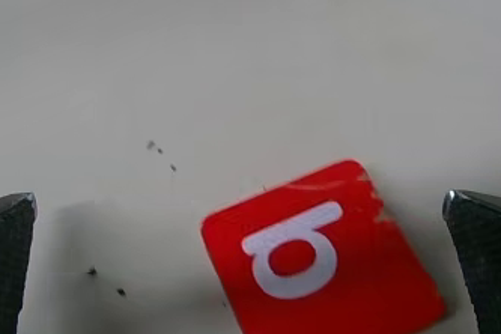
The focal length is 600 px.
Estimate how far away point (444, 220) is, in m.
0.11
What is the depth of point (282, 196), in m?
0.10
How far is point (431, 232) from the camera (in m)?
0.11
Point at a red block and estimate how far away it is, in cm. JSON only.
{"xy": [327, 283], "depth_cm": 9.6}
